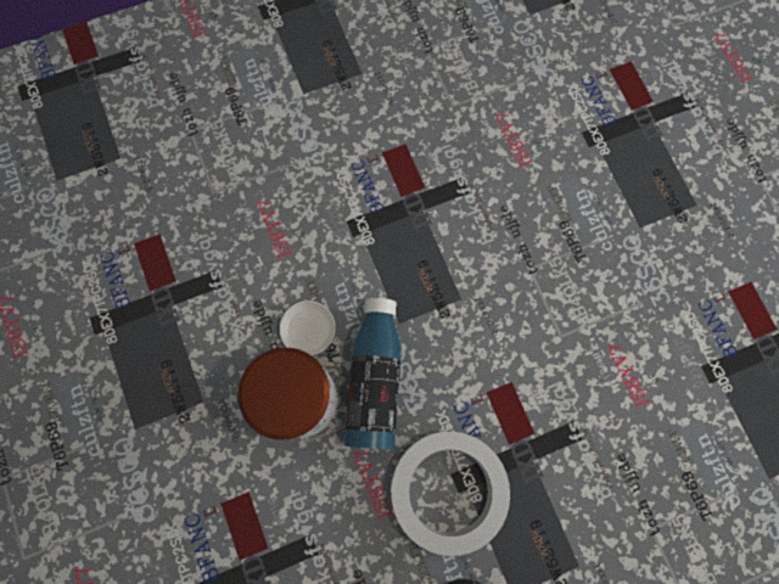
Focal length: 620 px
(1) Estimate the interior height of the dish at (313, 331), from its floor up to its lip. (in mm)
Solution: 8
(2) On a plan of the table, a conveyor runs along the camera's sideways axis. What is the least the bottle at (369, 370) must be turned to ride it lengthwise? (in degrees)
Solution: 86
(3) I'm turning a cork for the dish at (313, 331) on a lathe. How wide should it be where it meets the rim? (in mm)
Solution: 52
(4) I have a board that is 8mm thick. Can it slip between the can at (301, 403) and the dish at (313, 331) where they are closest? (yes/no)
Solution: no
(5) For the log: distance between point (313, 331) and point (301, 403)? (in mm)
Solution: 131
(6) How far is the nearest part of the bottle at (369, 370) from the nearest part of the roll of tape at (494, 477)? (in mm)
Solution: 10
